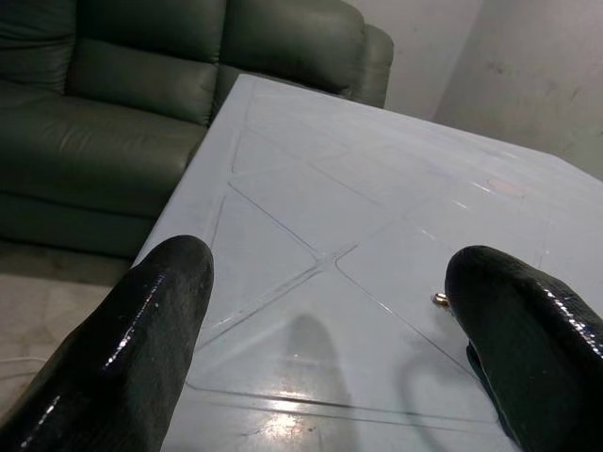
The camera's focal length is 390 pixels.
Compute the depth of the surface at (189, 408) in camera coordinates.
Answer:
Approximately 129 mm.
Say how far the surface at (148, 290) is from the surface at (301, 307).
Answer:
Approximately 124 mm.
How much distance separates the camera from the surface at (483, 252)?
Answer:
Approximately 93 mm.
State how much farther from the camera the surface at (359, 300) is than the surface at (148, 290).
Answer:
Approximately 136 mm.
